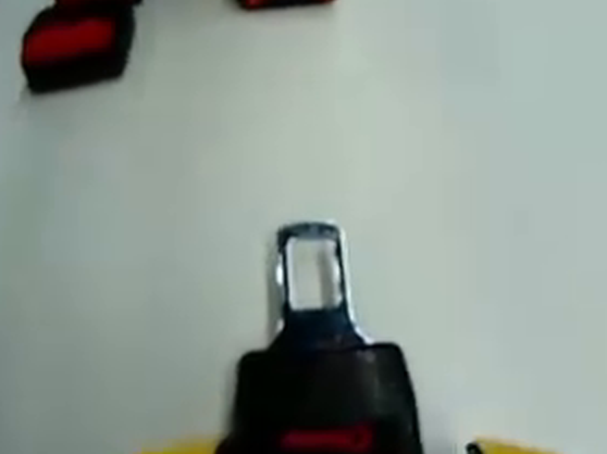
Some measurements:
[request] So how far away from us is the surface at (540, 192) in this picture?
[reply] About 174 millimetres.
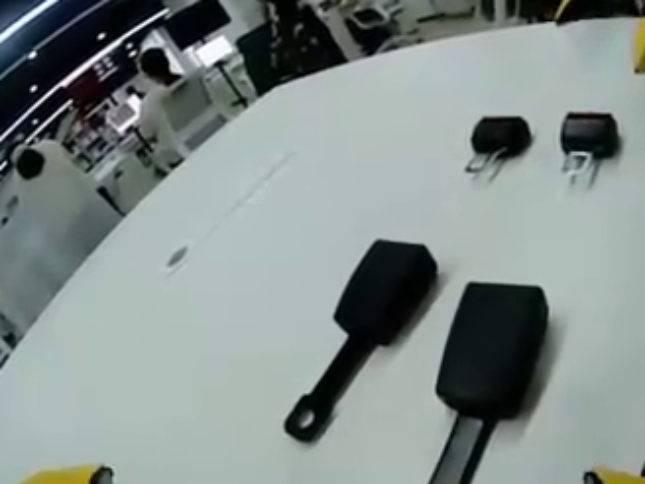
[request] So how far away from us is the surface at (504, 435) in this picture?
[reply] About 189 millimetres.
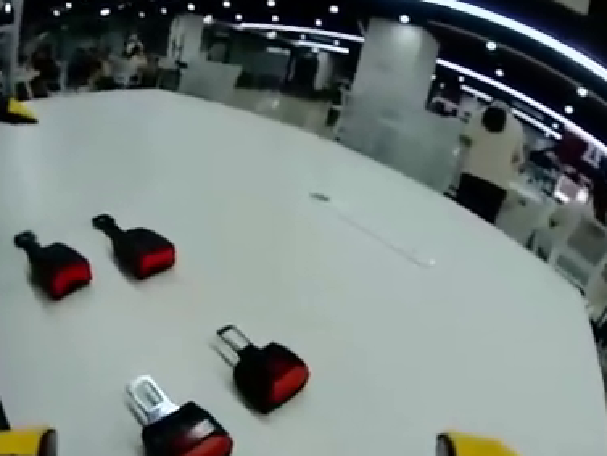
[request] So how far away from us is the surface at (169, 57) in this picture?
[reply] About 5180 millimetres.
